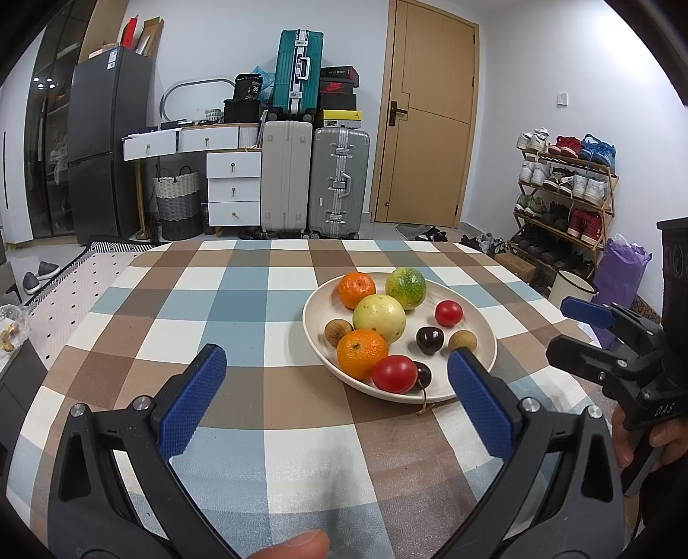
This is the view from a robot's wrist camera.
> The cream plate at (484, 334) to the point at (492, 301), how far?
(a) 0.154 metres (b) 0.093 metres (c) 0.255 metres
a
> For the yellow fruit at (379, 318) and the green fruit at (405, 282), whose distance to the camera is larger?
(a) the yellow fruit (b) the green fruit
b
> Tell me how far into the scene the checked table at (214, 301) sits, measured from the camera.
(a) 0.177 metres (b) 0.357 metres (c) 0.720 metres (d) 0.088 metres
b
